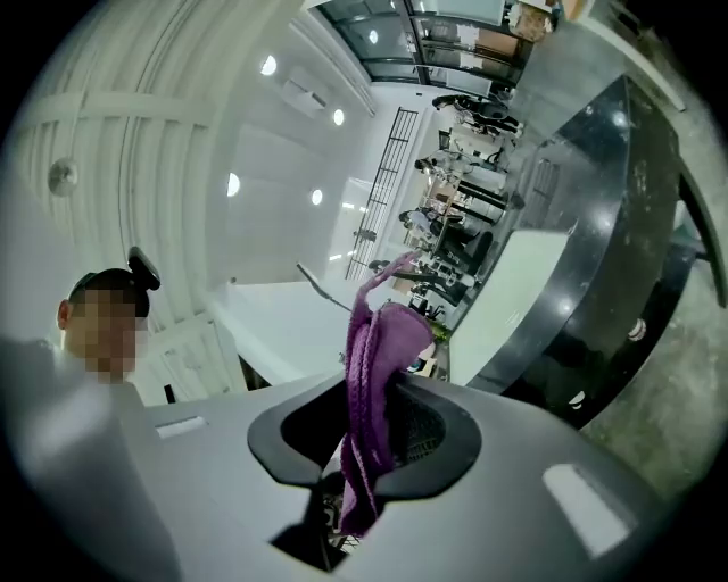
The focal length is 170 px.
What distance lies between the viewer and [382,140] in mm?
4938

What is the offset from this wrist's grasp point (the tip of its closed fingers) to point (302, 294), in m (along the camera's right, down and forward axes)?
(-1.104, 0.082, 2.731)

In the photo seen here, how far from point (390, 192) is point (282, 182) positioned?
3.518 m

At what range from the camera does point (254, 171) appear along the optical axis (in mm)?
3375

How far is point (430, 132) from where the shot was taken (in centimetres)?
438.2

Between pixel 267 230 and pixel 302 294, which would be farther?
pixel 267 230

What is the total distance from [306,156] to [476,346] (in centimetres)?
606.7

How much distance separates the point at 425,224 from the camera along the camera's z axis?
3134 mm

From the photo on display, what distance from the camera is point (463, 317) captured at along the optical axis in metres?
0.580

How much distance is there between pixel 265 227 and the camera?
14.440ft

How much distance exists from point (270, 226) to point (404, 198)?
442.4cm

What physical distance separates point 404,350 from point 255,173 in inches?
207.11

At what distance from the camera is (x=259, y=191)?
377.5cm

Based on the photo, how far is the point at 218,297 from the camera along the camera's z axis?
1234 millimetres

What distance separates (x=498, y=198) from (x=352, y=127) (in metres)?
5.731

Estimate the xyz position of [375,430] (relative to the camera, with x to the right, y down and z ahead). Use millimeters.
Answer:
(5, 80, 80)

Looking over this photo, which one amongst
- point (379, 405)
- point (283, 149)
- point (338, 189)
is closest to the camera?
point (379, 405)

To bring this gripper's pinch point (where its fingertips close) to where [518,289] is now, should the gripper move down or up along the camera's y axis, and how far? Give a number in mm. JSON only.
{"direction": "up", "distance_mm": 48}

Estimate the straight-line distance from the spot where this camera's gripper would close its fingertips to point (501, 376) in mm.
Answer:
273

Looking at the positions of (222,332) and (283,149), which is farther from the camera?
(283,149)

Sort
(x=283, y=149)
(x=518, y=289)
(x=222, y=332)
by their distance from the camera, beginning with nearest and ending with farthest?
(x=518, y=289) → (x=222, y=332) → (x=283, y=149)

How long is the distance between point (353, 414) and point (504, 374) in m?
0.277

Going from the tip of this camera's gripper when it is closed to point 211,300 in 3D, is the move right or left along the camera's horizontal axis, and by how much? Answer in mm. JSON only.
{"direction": "left", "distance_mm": 1392}

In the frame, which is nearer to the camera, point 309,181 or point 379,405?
point 379,405

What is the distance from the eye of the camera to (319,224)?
19.642 feet

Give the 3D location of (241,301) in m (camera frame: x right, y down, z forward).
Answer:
(-1.077, 0.127, 1.290)

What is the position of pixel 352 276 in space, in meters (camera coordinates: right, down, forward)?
(-0.625, -0.434, 7.188)
